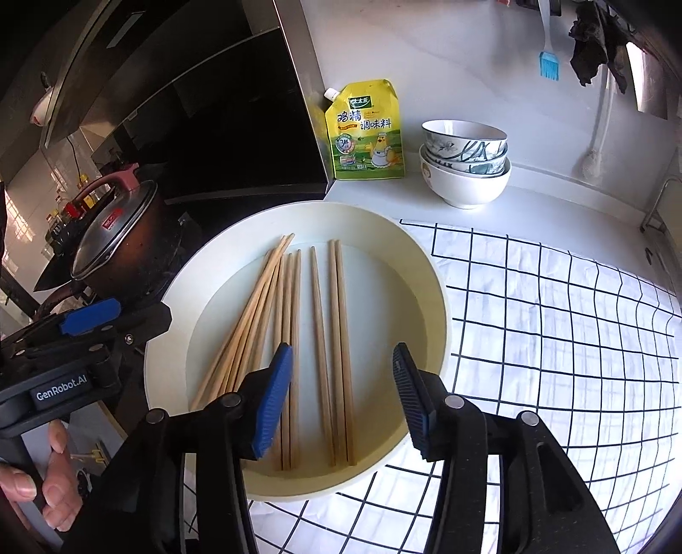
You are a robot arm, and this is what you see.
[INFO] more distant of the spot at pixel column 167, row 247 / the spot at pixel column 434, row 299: the spot at pixel column 167, row 247
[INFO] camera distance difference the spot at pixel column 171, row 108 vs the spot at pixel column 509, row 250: 7 cm
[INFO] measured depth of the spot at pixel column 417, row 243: 21 cm
